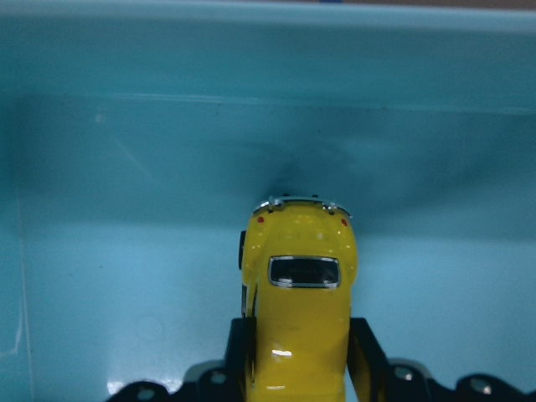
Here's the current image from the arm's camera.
Measure the gap from the fingertips to the car located at column 298, row 246. Answer in centimetres. Tell me briefly.

It's 4.4 centimeters.

